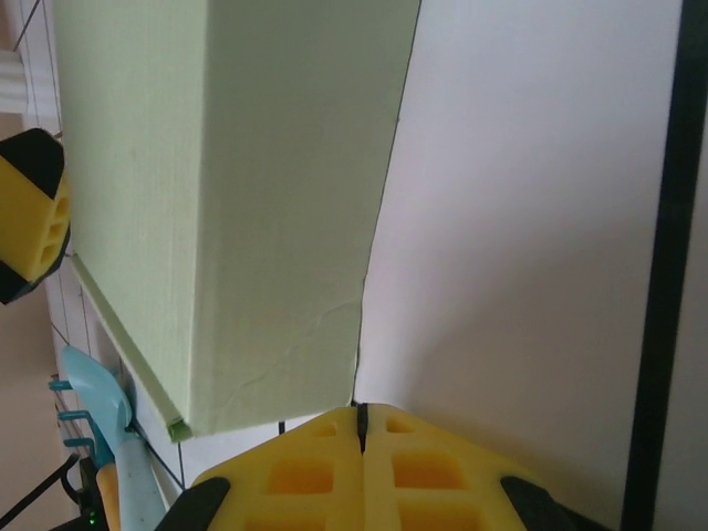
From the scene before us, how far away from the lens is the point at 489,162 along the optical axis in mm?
77

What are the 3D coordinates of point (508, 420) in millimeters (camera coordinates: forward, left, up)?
(82, -29, -28)

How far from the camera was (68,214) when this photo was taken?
193 mm

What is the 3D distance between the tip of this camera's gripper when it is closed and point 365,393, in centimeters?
1.8

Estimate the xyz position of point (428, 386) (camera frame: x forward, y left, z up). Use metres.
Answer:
(0.095, -0.016, -0.025)

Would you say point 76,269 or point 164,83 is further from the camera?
point 76,269

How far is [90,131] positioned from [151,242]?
59 millimetres

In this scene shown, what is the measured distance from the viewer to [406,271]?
95 mm

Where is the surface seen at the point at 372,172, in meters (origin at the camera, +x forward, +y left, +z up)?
(0.091, -0.004, 0.020)

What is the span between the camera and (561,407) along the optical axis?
0.074 meters

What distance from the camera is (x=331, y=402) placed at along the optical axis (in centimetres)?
10.8

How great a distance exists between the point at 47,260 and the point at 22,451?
22.04 inches

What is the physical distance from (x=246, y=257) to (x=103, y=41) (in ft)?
0.250

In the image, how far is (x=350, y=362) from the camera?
108mm

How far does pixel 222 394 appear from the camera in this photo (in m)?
0.089

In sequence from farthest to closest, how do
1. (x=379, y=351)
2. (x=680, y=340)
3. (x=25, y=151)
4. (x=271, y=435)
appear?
(x=25, y=151), (x=271, y=435), (x=379, y=351), (x=680, y=340)

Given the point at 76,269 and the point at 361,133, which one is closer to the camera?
the point at 361,133

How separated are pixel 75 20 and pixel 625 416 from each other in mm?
170

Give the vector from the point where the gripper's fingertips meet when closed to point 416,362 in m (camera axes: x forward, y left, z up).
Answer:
(0.003, -0.012, 0.014)

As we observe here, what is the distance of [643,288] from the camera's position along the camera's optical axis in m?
0.063

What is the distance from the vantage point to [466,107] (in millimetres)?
79

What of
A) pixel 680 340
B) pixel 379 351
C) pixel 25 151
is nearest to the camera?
pixel 680 340

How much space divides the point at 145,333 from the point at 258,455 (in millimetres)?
54

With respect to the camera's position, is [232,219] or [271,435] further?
[271,435]

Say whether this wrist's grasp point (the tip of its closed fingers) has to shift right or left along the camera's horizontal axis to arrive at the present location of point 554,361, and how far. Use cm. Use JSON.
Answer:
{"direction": "right", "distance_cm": 3.2}

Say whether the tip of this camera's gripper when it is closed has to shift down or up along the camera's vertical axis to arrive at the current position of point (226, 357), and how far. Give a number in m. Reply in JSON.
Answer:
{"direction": "up", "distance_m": 0.017}
